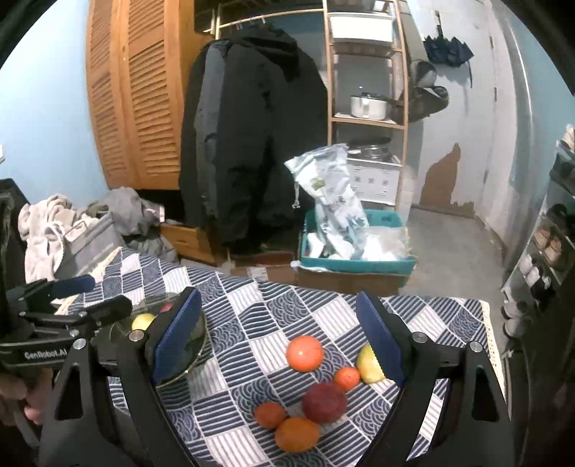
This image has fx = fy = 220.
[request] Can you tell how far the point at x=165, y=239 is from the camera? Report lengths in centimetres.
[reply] 108.3 cm
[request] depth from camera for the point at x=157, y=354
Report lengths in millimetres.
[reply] 63 mm
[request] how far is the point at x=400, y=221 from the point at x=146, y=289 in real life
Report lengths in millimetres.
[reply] 839 mm
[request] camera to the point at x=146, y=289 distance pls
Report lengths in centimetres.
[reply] 52.2 cm
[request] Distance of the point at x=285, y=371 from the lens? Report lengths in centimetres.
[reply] 34.2 cm
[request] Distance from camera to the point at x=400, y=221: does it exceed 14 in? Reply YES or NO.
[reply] YES
